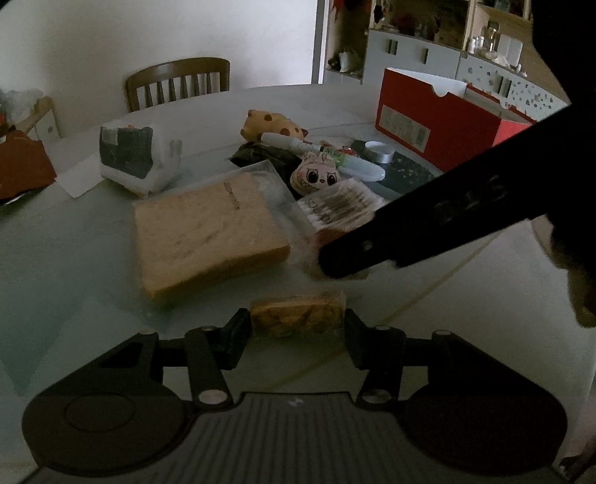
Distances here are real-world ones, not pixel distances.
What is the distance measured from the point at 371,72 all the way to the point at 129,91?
2097 millimetres

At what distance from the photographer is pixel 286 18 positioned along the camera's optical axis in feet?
3.472

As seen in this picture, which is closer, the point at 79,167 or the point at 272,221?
the point at 272,221

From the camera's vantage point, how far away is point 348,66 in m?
2.330

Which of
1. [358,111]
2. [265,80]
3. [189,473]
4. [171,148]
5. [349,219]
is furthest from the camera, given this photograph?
[265,80]

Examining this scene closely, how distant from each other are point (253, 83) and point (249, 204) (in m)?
1.310

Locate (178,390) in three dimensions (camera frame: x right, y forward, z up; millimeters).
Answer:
(-69, 138, -84)

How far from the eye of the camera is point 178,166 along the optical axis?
0.911 ft

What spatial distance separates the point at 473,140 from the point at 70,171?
1.853ft

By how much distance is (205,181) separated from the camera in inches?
11.03

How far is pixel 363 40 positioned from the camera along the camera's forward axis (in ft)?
6.897

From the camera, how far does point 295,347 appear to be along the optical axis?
6.42 inches

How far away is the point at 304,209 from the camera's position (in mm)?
240

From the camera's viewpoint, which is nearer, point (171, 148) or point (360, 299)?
point (360, 299)

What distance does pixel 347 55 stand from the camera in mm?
2225

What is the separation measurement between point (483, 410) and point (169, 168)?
30.6 cm

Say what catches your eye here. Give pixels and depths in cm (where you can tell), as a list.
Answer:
- glossy glass table [447,317]
- crinkly tan snack packet [297,314]: 14.4 cm

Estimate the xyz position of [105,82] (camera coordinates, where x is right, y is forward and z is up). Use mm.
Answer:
(-778, 791, 677)
